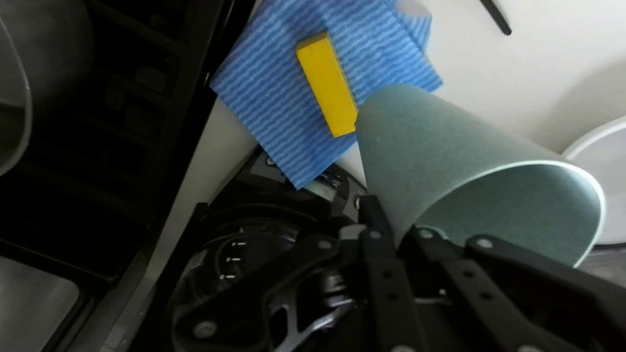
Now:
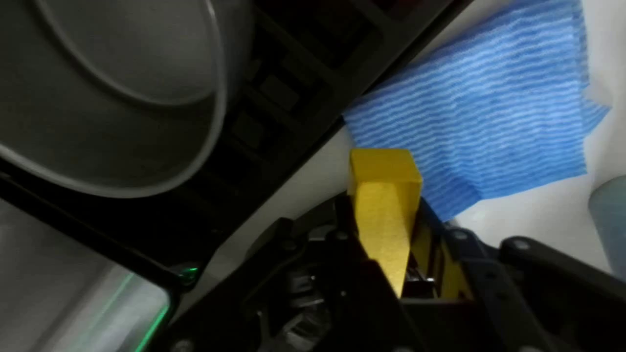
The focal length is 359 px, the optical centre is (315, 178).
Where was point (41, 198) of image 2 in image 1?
out of view
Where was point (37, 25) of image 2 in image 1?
out of view
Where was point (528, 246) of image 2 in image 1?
on the gripper
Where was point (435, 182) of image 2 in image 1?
[316, 128]
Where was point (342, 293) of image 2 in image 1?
on the gripper
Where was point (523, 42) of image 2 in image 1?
out of view
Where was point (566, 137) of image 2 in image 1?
[405, 54]
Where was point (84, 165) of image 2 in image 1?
out of view
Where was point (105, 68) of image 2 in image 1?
out of view
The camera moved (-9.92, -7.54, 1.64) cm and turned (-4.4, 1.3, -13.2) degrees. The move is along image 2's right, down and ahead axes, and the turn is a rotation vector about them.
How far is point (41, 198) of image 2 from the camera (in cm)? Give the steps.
In image 1: out of view, so can't triangulate
Depth ~ 31.6 cm
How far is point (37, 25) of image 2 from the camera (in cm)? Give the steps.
In image 1: out of view, so can't triangulate
Depth ~ 25.3 cm
